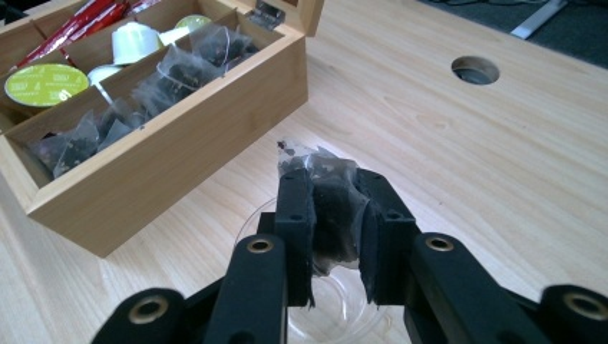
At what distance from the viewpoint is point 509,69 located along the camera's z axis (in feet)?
1.097

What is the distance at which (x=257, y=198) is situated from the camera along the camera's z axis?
26.0 centimetres

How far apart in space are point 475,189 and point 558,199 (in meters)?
0.064

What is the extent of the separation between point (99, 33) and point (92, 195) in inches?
6.66

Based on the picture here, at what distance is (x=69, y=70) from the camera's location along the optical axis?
0.263m

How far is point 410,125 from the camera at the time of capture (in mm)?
297

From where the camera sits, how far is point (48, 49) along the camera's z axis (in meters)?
0.297

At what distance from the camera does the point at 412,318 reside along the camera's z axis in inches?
2.83

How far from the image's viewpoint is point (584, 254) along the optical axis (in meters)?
0.222

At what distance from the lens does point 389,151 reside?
281 millimetres

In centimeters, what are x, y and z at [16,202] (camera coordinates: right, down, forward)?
(-24.8, 2.6, 26.8)

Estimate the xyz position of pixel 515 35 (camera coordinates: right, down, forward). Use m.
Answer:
(0.941, -0.610, 1.364)

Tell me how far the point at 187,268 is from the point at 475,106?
30.0 centimetres

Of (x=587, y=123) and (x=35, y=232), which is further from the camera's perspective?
(x=587, y=123)

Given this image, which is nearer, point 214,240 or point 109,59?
point 214,240

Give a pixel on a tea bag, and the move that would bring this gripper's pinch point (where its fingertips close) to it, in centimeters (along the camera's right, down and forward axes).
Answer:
(320, 168), offset (-0.4, -1.0, -1.7)

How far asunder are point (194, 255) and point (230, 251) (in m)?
0.027

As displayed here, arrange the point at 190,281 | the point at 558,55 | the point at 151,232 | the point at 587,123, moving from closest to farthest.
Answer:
the point at 190,281 → the point at 151,232 → the point at 587,123 → the point at 558,55
